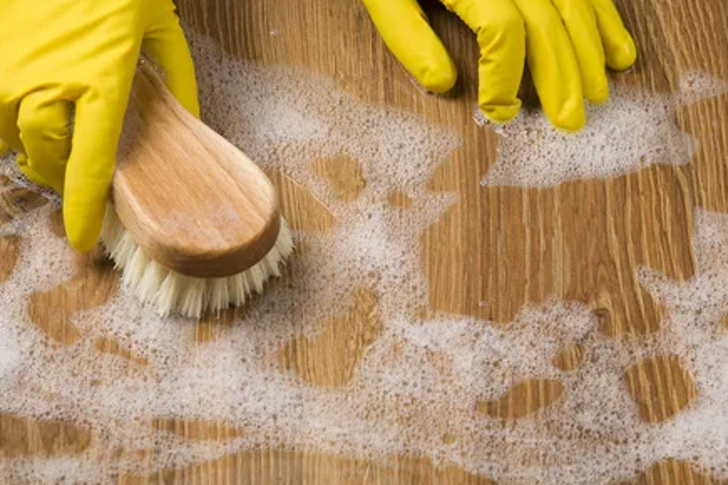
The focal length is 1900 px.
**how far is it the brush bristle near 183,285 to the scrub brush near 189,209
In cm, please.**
~6.1 cm

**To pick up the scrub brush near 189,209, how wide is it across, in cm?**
Something like 8.1 cm.

